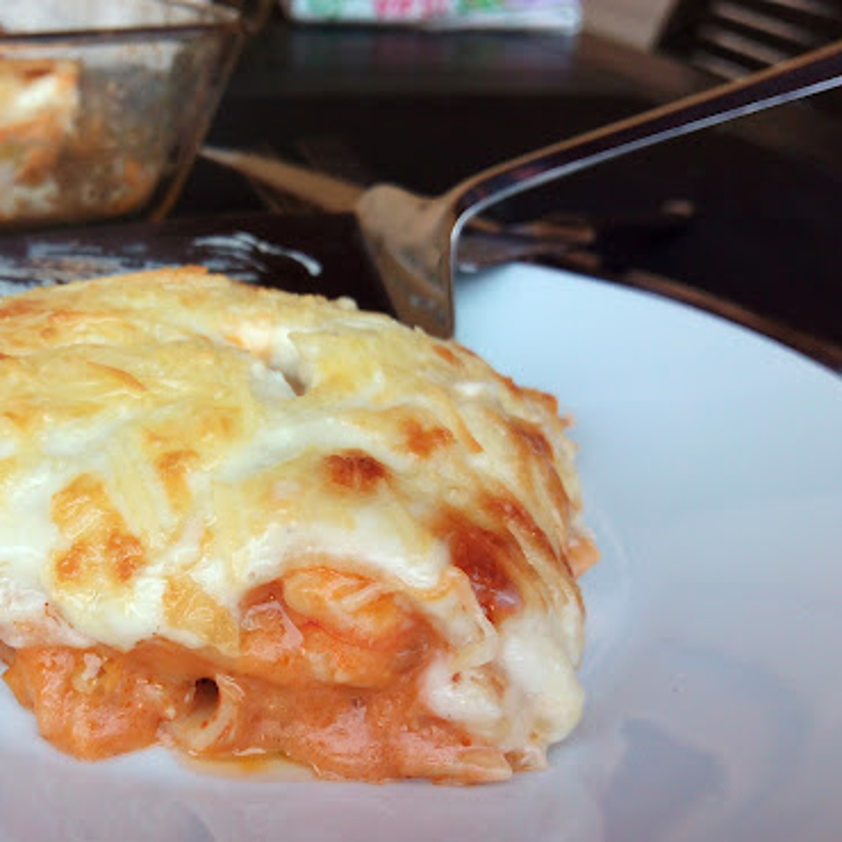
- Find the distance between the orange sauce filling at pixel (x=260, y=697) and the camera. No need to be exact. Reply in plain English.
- The depth is 29 centimeters.
